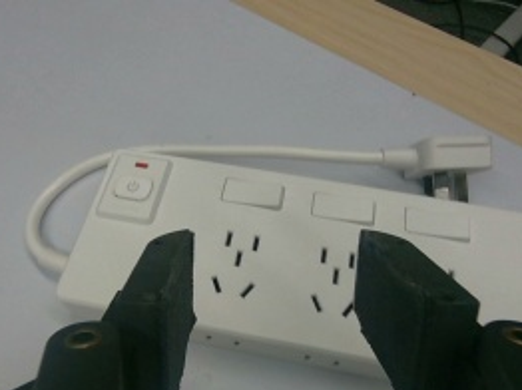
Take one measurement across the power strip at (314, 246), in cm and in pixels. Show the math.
Real size ≈ 8.6 cm
Endpoints: (296, 359), (325, 182)
Size in the image = sqrt((325 - 296)^2 + (359 - 182)^2) = 179 px
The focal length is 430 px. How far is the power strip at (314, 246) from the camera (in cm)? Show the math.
Depth = focal length * real size / size in the image = 430 * 8.6 / 179 = 20.7 cm
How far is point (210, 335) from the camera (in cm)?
18.6
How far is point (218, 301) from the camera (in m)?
0.187
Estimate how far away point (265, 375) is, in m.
0.194
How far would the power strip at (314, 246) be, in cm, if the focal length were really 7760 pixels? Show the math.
Depth = focal length * real size / size in the image = 7760 * 8.6 / 179 = 372.8 cm
